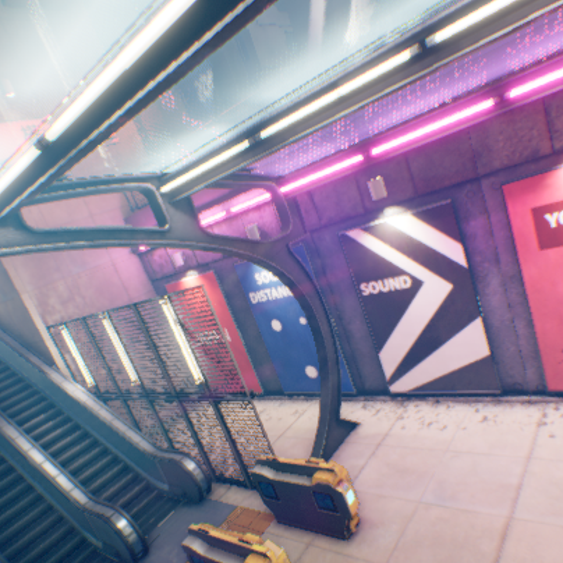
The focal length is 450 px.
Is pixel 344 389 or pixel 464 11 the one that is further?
pixel 344 389

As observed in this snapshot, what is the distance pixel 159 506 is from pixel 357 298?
7.13m

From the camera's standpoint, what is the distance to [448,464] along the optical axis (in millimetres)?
8391

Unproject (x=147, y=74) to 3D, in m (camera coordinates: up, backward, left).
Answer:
(1.47, -3.41, 0.98)

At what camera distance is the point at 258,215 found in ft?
39.7

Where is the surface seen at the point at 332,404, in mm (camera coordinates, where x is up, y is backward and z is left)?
(-2973, -10343, -1198)

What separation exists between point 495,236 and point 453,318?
6.29ft

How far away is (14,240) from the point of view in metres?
5.83

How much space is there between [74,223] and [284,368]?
320 inches

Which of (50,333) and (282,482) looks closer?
(282,482)

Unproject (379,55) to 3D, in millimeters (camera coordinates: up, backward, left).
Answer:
(2367, -5139, -1036)

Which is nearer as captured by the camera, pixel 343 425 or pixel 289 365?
pixel 343 425

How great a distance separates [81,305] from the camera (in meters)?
13.9

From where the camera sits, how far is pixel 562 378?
8.93 m

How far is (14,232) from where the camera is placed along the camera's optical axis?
585 centimetres

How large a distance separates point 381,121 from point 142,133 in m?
14.2

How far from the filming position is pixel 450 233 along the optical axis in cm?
929

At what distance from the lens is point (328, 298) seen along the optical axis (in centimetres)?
1177

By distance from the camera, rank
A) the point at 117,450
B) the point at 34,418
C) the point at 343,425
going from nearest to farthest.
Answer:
the point at 343,425, the point at 117,450, the point at 34,418

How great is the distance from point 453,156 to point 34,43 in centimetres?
1328

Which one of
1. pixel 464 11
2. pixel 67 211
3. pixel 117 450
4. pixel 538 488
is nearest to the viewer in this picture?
pixel 464 11

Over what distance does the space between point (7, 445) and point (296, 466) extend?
25.6 ft

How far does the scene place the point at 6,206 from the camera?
18.0ft
